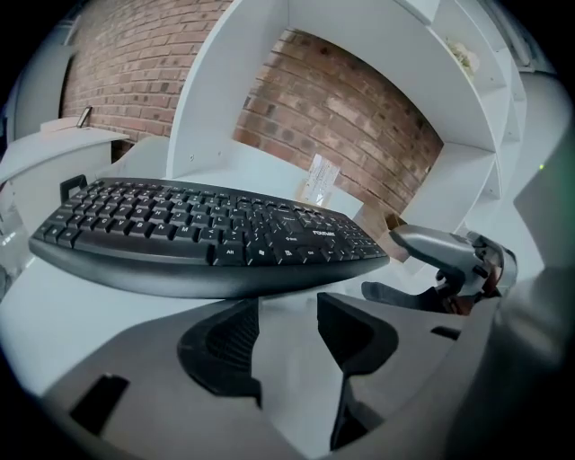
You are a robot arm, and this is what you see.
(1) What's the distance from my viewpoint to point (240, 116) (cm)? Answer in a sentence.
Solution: It's 37.5cm away.
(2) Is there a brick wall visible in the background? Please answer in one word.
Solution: Yes
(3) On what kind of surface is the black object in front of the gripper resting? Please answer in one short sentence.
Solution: It is resting on a white desk with shelving.
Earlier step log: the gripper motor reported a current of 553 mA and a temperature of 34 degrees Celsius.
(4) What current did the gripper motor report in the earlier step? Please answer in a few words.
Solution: 553 mA
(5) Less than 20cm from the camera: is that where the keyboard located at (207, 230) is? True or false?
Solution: true
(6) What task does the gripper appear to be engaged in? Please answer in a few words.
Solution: Approaching or handling a keyboard
